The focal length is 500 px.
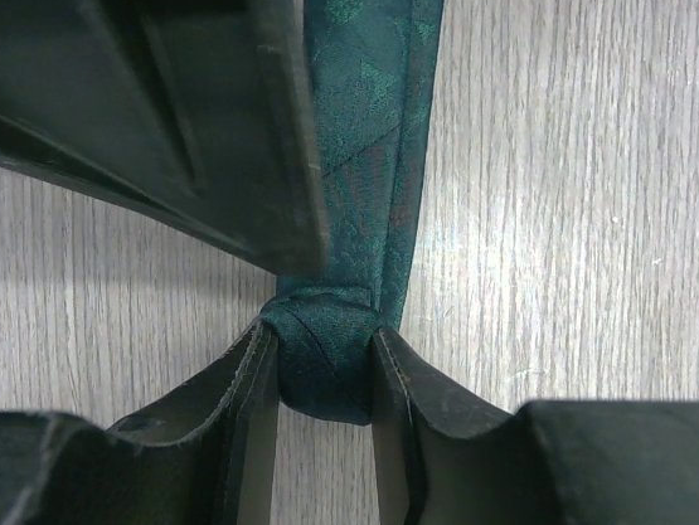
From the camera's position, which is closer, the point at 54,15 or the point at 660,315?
the point at 54,15

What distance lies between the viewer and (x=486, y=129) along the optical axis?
15.4cm

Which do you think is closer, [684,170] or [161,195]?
[161,195]

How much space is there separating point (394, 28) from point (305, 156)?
0.243ft

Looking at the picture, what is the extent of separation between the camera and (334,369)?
133 mm

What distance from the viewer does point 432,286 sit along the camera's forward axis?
0.512 feet

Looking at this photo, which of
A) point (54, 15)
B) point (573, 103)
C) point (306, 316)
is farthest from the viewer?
point (573, 103)

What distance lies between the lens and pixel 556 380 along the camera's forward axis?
0.157 metres

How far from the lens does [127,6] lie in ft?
0.235

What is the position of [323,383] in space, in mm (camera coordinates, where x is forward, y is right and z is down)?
(134, -7, 33)

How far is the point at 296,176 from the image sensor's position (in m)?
0.096

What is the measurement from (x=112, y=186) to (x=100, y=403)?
0.097 m

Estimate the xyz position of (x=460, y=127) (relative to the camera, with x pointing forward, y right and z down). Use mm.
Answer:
(154, 34, -42)

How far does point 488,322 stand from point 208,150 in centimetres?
10.3

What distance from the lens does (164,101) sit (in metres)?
0.083

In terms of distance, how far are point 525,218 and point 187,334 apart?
113 mm

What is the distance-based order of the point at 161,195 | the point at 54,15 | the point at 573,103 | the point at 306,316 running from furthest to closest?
1. the point at 573,103
2. the point at 306,316
3. the point at 161,195
4. the point at 54,15

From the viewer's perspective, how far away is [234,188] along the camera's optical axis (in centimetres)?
9.8

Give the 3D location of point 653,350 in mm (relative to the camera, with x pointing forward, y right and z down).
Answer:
(156, 95, 28)

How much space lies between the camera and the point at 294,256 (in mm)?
112

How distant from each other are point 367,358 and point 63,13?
10.0 centimetres

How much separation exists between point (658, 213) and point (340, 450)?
4.89 inches

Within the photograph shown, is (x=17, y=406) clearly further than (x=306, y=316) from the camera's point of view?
Yes
